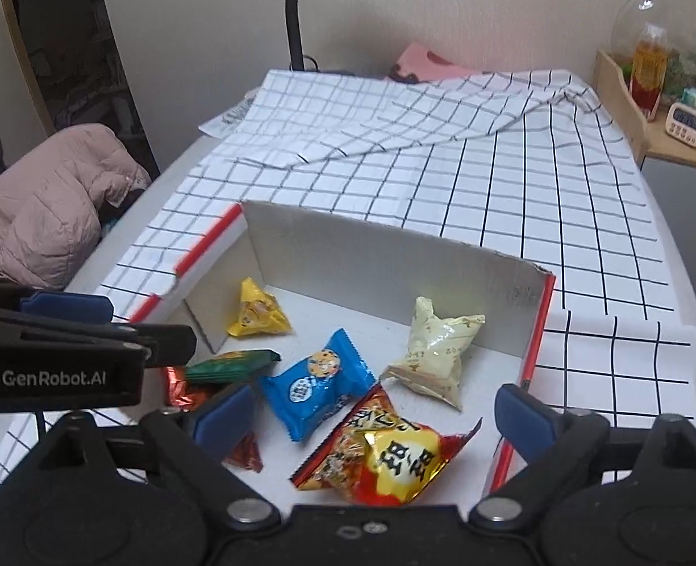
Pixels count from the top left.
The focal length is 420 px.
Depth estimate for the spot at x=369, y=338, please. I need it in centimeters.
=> About 39.0cm
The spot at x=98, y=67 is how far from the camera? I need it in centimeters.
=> About 270.9cm
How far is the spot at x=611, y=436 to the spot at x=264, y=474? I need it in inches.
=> About 11.4in
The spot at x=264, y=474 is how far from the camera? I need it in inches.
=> About 12.2in
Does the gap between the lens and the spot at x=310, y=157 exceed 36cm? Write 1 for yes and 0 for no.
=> 1
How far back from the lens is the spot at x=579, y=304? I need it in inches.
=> About 15.1in
